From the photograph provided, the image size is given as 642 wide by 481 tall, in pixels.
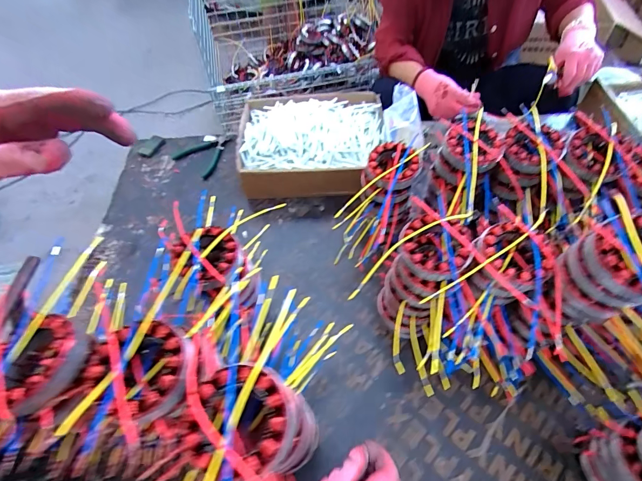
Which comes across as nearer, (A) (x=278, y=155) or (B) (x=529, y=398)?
(B) (x=529, y=398)

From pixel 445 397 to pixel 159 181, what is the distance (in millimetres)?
753

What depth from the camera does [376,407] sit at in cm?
53.9

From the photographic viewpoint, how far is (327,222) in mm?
746

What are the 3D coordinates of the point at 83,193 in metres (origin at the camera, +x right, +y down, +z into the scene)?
(-1.100, -0.220, 1.630)

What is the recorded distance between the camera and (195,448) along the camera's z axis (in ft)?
0.903

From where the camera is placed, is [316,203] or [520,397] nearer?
[520,397]

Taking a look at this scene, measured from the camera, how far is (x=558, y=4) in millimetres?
904

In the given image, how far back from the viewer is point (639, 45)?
166.8cm

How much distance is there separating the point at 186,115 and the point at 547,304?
6.701ft

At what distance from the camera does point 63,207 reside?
1601mm

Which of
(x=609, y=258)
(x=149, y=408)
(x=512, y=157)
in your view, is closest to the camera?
(x=149, y=408)

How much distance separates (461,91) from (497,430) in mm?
653

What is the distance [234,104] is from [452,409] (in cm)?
136.4

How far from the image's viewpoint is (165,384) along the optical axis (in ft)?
0.991

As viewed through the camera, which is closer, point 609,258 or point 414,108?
point 609,258

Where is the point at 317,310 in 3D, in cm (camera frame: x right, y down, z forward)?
(-0.6, 12.7, 63.6)

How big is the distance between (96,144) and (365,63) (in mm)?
1238

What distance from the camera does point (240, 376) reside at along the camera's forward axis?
0.300m

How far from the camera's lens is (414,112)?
696 mm

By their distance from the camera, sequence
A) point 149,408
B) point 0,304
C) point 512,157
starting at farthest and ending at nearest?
point 0,304 > point 512,157 > point 149,408

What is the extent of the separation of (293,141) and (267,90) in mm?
875

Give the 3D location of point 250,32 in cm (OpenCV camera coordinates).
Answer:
(-38.4, -114.2, 192.1)
